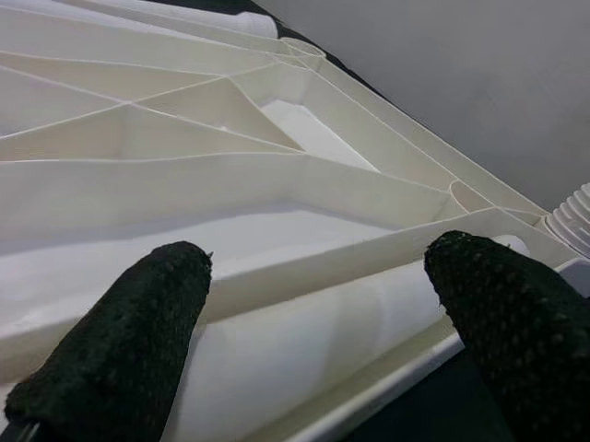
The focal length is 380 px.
From where the camera sits, does the surface at x=185, y=423 lie nearer than the surface at x=533, y=384? (Y/N)

N

From where the camera sits, does the surface at x=316, y=261 lie nearer than the surface at x=501, y=273? (Y/N)

N

From where the camera sits, does the surface at x=264, y=187 lie nearer than the surface at x=250, y=351? (Y/N)

N

